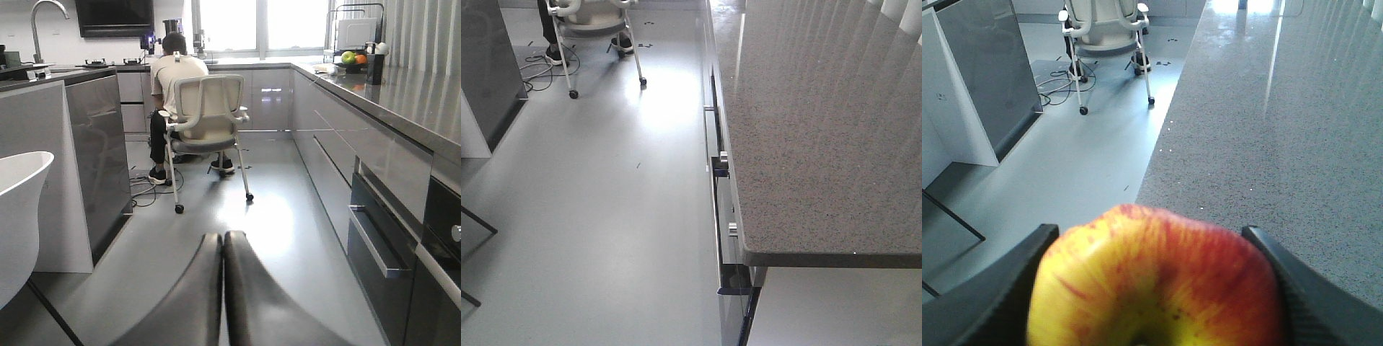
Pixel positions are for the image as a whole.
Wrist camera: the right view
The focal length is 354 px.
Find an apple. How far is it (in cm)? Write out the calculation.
Position in the image: (1152, 282)
Opposite edges: (1036, 275), (1273, 275)
Size in pixels = 1273 - 1036 = 237 px
True size ≈ 6.1 cm
Distance = focal length · true size / size in pixels = 354 · 6.1 / 237 = 9.1 cm
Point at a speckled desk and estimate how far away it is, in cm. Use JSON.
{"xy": [1268, 130], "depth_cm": 84.8}
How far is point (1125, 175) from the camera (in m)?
2.036
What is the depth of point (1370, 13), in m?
1.411
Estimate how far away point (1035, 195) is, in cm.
195.2
